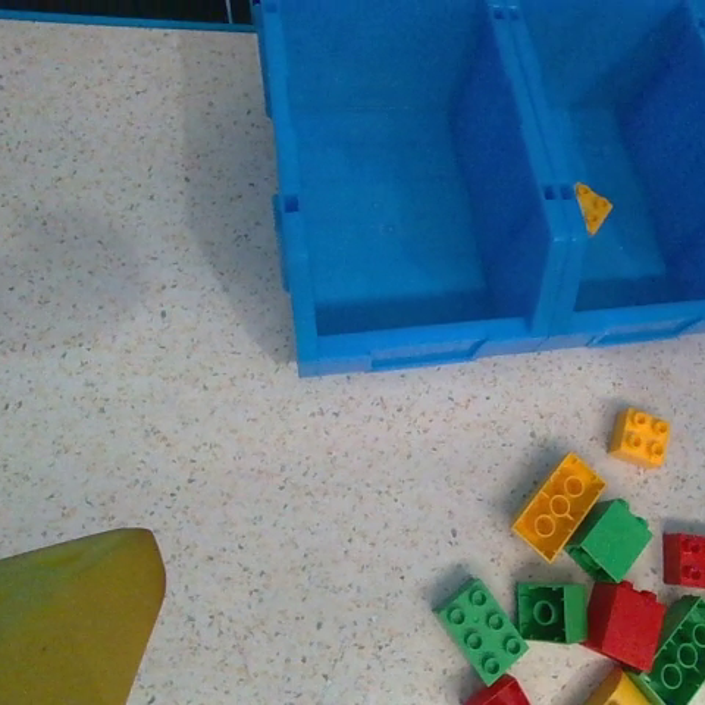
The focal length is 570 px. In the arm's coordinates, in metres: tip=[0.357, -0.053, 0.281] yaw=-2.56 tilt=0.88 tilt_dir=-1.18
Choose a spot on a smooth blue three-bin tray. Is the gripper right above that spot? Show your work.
Smooth blue three-bin tray: pixel (442, 125)
Spot straight below the gripper: (345, 574)
Gap right in the image ≈ 0.054 m
Gap up in the image ≈ 0.339 m
Image right, in the arm's axes = (cos(yaw), sin(yaw)) = (cos(-2.56), sin(-2.56)) = (-0.836, -0.549)
Image up, in the arm's axes = (-sin(yaw), cos(yaw)) = (0.549, -0.836)
Move = gap right × image right + gap up × image up = 0.054 × (-0.836, -0.549) + 0.339 × (0.549, -0.836) = (0.141, -0.313) m
Target = tip + move = (0.357, -0.053) + (0.141, -0.313) = (0.498, -0.366) m
Distance to move = √(0.141² + (-0.313)²) = 0.343 m
Lined up (within 0.02 m)? 0.343 ≥ 0.02, so no
